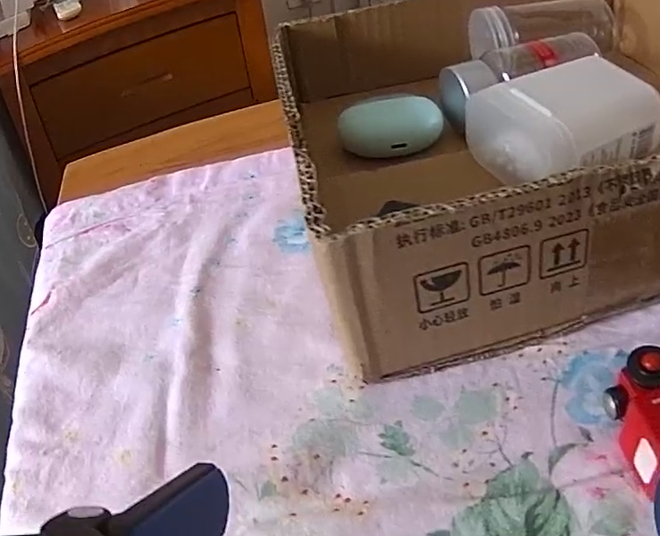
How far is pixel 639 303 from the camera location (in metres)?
0.264

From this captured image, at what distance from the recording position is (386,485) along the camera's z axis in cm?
22.9

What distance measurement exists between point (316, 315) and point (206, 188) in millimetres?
139

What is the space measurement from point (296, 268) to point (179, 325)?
0.210ft

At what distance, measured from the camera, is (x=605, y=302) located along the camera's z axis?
259 millimetres

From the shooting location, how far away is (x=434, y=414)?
249mm

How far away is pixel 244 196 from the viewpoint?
0.386 metres

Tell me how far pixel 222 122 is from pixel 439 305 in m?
0.284

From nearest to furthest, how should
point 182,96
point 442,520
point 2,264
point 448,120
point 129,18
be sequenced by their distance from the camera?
point 442,520
point 448,120
point 2,264
point 129,18
point 182,96

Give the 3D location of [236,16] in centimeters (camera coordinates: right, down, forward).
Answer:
(-17.2, -43.1, 108.8)

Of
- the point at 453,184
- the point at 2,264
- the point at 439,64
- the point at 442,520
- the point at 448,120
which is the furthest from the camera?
the point at 2,264

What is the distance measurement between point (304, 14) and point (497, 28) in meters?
1.262

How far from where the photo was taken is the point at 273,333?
299 mm

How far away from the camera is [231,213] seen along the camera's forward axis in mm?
376

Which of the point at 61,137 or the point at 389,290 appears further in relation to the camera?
the point at 61,137

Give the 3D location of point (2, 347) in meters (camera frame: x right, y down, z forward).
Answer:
(-0.367, 0.081, 0.673)

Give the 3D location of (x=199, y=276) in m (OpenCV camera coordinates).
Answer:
(-0.067, 0.004, 0.338)

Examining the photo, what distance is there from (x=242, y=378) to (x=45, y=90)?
92.7 centimetres

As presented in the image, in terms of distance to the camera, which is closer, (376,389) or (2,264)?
(376,389)

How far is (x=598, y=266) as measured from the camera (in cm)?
24.5

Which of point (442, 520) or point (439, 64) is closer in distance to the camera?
point (442, 520)

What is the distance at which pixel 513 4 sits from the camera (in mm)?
419
